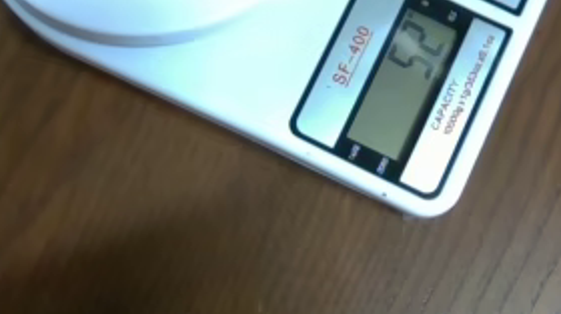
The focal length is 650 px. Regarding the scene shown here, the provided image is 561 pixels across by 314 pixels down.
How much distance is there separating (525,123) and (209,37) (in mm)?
117

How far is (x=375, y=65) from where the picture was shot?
0.735 ft

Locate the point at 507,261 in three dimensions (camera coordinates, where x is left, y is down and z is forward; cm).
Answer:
(-7.8, 3.6, 22.4)

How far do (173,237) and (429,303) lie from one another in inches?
3.65

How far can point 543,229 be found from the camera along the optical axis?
0.226 meters

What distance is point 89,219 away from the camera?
23.8 cm

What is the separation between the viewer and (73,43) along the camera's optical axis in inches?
9.02

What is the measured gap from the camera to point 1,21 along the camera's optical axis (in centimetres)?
25.9

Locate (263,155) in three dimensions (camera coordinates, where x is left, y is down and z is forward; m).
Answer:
(0.006, -0.001, 0.239)

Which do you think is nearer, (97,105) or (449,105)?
(449,105)

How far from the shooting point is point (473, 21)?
0.748ft

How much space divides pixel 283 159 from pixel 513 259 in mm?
87

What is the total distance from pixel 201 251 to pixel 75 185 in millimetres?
54

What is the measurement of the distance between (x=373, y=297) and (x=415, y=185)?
4.2 cm

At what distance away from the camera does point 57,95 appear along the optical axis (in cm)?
25.0

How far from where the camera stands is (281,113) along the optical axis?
0.220 meters

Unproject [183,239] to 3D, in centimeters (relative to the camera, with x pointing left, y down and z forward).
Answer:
(3.5, 3.0, 23.4)

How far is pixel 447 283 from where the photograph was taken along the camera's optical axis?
8.82 inches

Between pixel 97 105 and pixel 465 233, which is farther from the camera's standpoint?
pixel 97 105

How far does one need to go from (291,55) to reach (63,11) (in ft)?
0.259

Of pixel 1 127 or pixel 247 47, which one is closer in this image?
pixel 247 47
